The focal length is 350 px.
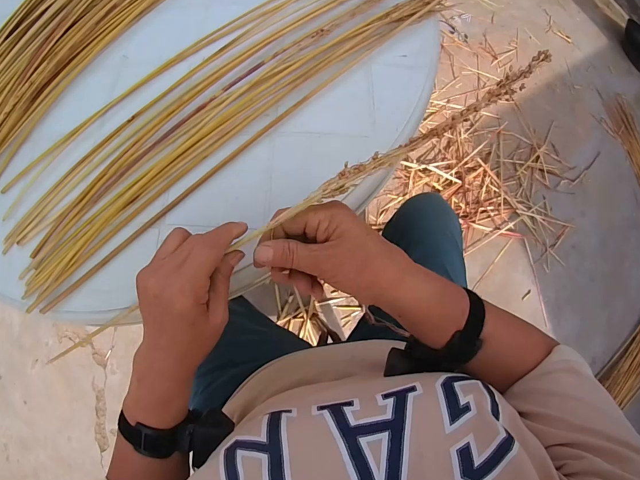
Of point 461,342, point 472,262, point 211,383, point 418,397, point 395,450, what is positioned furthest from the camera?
point 472,262

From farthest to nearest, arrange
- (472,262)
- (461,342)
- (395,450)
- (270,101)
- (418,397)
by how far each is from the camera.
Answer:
(472,262) → (270,101) → (461,342) → (418,397) → (395,450)

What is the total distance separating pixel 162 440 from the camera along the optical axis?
25.3 cm

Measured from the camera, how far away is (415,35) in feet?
1.206

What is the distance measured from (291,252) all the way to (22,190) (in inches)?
12.93

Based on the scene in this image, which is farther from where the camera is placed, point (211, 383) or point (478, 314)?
point (211, 383)

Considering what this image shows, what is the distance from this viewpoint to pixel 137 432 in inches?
9.56

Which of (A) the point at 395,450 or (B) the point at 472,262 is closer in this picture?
(A) the point at 395,450

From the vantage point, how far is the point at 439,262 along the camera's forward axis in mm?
527

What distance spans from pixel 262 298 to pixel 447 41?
1253 millimetres

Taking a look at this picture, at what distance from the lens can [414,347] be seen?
1.030 ft

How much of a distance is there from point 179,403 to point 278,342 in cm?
26.5

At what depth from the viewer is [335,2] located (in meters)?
0.367

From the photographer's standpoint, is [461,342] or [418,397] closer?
[418,397]

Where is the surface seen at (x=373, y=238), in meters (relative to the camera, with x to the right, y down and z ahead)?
(0.038, -0.001, 0.251)

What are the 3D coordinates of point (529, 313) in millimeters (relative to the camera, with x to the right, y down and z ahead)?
(704, 249, 1013)

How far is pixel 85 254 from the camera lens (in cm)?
29.2

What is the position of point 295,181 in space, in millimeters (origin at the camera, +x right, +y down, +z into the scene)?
(-23, -55, 328)

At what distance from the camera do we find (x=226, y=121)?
1.059ft

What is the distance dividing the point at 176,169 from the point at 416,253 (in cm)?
37.7

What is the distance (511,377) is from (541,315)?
95.1 centimetres

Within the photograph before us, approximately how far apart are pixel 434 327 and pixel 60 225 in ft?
1.206

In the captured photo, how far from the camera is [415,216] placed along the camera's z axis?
0.582 metres
